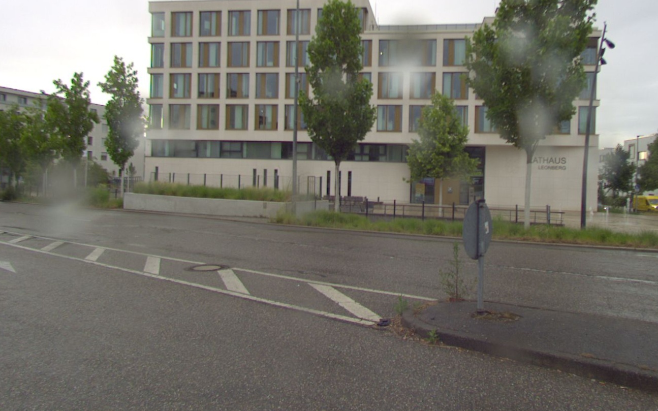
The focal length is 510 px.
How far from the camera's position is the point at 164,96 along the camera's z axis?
55.3m

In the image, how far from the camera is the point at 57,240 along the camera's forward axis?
45.1ft

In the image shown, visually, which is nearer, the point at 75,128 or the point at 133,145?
the point at 133,145

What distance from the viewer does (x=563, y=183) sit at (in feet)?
158

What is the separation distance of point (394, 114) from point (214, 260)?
1681 inches

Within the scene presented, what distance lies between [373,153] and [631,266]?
1971 inches

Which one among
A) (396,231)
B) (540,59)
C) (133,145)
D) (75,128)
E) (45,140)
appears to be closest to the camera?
(540,59)

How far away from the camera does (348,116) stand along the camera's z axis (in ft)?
60.1

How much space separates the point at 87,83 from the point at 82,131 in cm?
280

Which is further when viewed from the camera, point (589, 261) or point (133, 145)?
point (133, 145)

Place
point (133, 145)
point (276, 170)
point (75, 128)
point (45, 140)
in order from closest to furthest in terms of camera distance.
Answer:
point (133, 145)
point (75, 128)
point (45, 140)
point (276, 170)

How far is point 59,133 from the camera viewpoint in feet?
96.5

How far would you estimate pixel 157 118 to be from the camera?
2264 inches

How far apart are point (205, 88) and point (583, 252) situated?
1957 inches

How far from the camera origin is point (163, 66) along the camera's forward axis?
5520 cm

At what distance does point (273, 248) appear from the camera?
11.6 meters

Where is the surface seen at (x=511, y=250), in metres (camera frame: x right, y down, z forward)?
(4.12, 0.98, 11.30)

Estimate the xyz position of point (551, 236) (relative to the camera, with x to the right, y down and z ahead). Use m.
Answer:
(5.50, 0.76, 12.36)

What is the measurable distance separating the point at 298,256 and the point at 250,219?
31.9 ft

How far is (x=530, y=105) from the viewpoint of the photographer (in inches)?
589

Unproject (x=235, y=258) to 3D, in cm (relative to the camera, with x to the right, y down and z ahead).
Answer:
(-182, 100, 1017)

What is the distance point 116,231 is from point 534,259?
11978 mm

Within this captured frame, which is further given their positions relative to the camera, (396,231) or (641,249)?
(396,231)
